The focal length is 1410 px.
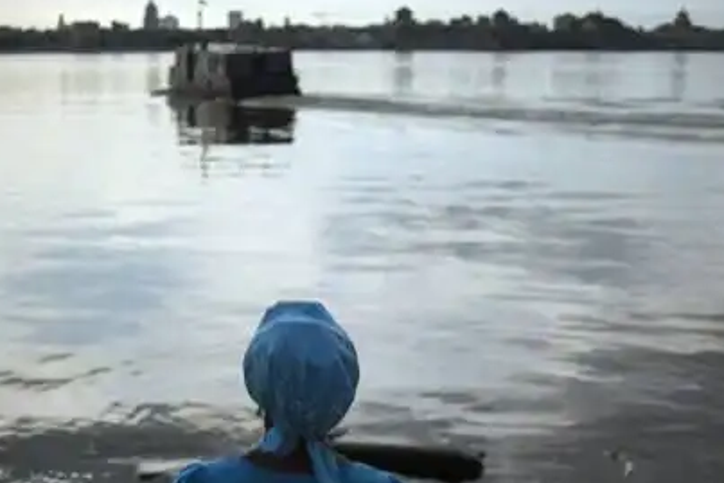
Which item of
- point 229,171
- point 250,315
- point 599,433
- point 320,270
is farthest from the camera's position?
point 229,171

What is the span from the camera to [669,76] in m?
63.5

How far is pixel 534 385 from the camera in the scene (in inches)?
285

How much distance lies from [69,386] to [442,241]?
5934mm

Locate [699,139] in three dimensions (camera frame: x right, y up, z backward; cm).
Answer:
(580, 175, -2484)

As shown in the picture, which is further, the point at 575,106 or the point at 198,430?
the point at 575,106

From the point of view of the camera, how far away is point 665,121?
96.9ft

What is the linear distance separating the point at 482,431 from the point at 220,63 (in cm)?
3485

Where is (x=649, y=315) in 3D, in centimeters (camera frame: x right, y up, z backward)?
(183, -47, -912)

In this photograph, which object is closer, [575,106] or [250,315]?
[250,315]

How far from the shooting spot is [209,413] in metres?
6.64

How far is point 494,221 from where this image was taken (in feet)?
46.1

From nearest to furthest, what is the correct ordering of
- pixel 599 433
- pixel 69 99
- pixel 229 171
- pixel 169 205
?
pixel 599 433
pixel 169 205
pixel 229 171
pixel 69 99

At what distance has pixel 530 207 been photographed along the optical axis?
1517 centimetres

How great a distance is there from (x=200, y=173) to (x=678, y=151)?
7584mm

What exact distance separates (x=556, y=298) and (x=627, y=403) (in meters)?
2.83

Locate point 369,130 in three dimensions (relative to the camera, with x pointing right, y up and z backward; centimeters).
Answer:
(14, 226, -2903)

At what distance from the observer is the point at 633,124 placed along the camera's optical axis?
1126 inches

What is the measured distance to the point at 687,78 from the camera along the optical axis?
199 ft

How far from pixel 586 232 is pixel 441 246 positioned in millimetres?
1656

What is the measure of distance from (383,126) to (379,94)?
15999 mm

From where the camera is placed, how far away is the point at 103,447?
608 centimetres
